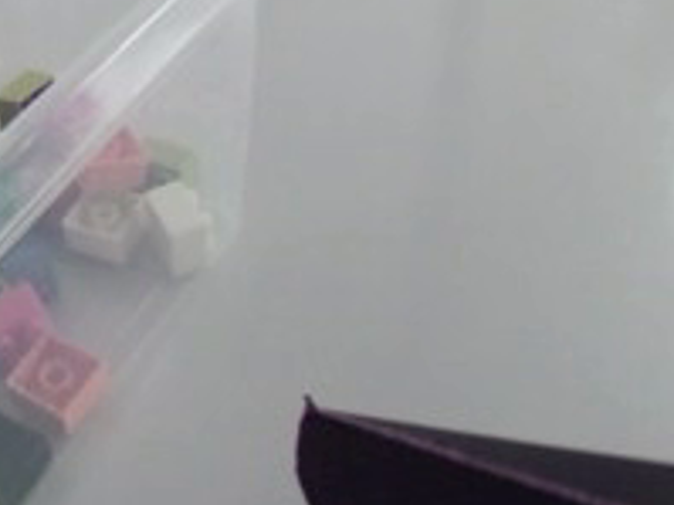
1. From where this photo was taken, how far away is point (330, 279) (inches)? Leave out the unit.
14.8
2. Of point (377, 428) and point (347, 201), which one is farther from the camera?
point (347, 201)
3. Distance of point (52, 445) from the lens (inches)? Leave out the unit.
11.2
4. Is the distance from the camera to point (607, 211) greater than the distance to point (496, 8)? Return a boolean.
false
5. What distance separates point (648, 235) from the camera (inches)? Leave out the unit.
16.1
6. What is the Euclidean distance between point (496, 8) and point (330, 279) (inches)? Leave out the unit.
11.3
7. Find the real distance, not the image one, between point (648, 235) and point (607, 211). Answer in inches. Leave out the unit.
1.1
